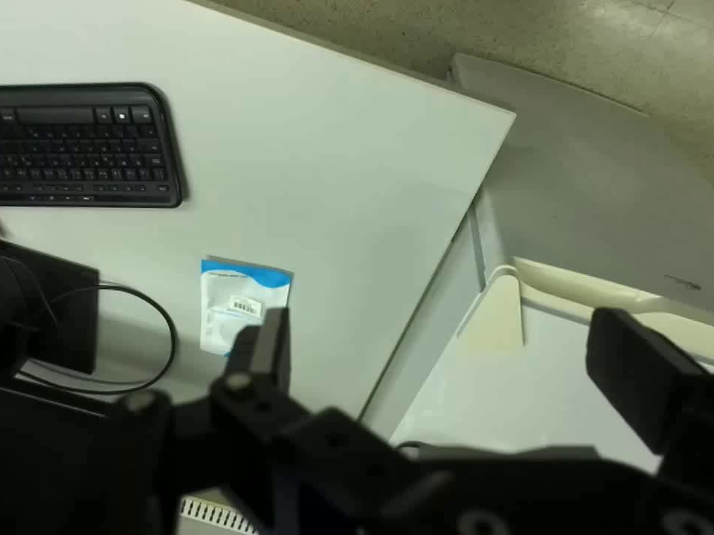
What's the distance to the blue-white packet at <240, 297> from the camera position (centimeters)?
I'd say 87.7 cm.
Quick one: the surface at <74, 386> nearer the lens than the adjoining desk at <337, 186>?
no
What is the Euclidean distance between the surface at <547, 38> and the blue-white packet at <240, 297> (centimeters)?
I get 94.8 cm.
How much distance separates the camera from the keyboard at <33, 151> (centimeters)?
Roughly 73.8 cm.
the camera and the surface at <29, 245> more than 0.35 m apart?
yes
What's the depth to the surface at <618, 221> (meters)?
Its depth is about 0.772 m.
